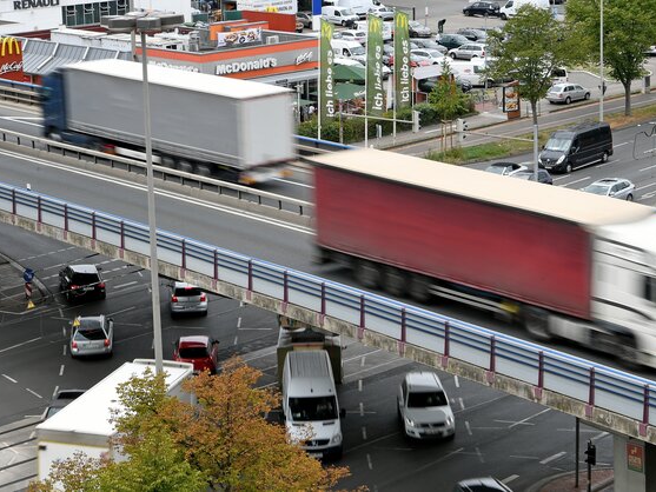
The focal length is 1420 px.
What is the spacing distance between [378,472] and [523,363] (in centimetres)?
961

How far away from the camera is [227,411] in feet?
113

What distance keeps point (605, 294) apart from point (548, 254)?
6.95 ft

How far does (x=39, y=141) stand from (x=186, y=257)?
67.5ft

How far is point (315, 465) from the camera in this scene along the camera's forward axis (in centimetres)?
3388

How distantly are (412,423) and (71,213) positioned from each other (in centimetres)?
1408

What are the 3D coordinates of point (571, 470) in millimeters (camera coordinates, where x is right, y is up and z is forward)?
(7535, -6934, 43913)

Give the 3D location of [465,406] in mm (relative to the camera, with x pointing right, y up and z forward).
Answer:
(4792, -5590, 49422)

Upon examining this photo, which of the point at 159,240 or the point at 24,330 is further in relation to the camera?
the point at 24,330

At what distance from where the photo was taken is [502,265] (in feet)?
127

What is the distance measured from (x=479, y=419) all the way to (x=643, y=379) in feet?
47.9

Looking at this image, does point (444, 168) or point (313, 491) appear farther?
point (444, 168)

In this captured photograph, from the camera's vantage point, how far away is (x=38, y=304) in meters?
61.9

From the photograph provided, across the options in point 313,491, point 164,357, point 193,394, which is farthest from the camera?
point 164,357

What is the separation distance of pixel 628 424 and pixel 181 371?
1389 centimetres

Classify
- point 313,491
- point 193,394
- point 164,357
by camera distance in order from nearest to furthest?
point 313,491 < point 193,394 < point 164,357

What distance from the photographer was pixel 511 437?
46.6m

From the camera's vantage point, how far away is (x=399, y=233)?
4168 centimetres

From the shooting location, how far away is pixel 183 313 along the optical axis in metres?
59.5

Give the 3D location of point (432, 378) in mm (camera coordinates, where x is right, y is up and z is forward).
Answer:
(3495, -4418, 47395)

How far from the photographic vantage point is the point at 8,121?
228 ft

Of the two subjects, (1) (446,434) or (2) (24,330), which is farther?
(2) (24,330)

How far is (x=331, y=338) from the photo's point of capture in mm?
51687
